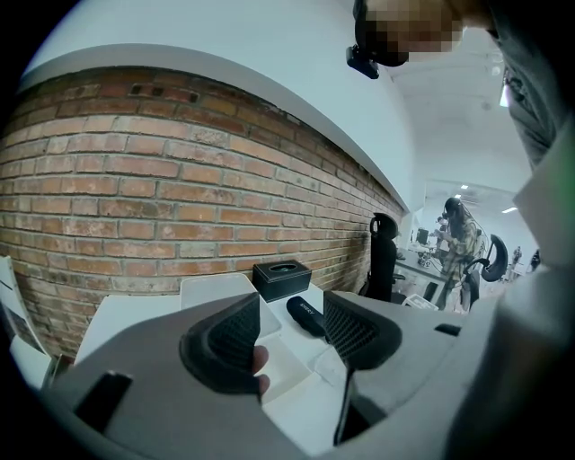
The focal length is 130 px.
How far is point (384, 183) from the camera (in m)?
0.964
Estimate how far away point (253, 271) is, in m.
0.486
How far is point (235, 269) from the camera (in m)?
0.457
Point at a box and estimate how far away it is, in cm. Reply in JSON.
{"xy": [276, 280], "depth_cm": 42.1}
